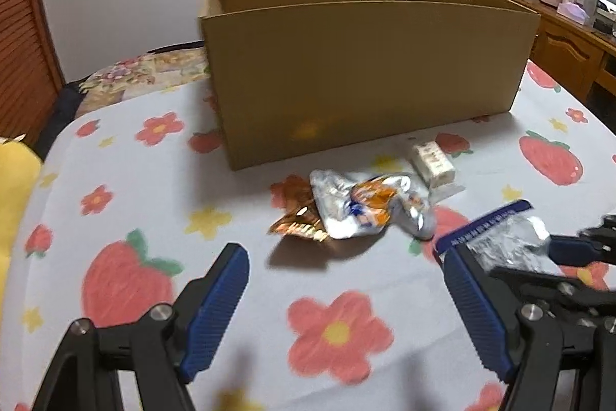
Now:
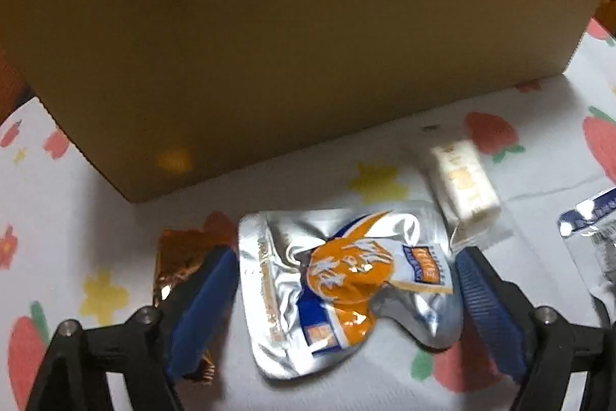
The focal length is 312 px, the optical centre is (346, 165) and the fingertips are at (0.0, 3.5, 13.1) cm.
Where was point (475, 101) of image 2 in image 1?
[444, 127]
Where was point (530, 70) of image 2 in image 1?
[482, 109]
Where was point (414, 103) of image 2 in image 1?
[405, 125]
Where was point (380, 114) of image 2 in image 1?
[386, 130]
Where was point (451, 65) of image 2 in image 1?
[426, 103]
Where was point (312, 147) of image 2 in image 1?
[348, 145]
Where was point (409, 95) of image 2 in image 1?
[402, 119]
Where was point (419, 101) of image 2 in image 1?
[408, 124]
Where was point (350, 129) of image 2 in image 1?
[369, 137]
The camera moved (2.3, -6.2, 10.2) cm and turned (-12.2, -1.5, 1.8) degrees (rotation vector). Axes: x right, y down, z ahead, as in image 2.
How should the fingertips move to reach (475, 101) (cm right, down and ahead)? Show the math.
Match in image 1: (444, 127)
Lens distortion: small
Without the rotation = (444, 127) rotated by (12.2, 1.5, -1.8) degrees = (456, 53)
Disparity in y = 53 - 101 = -48 px
Pixels from centre = 53 - 165 = -112 px
Depth = (focal length × move down - pixels from centre × move ahead) / disparity = (312 × (-6.2) - (-112) × 10.2) / (-48) = (-1934.4 - (-1142.4)) / (-48) = -792 / (-48) = 16.5 cm
Right of the camera ≈ 7.4 cm
Down from the camera ≈ -3.6 cm
From the fingertips = (right, down, depth) - fingertips = (7.4, -3.6, 16.5) - (0.0, 3.5, 13.1) = (7.4, -7.1, 3.4) cm
Is that point where the fingertips would close? no
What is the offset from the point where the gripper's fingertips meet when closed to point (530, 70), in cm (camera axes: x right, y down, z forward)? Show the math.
Match in image 1: (482, 109)
Lens distortion: too large to triangulate
Depth ≈ 17.0 cm
Right of the camera ≈ 11.9 cm
Down from the camera ≈ -6.2 cm
From the fingertips = (right, down, depth) - fingertips = (11.9, -6.2, 17.0) - (0.0, 3.5, 13.1) = (11.9, -9.7, 3.9) cm
Is that point where the fingertips would close? no
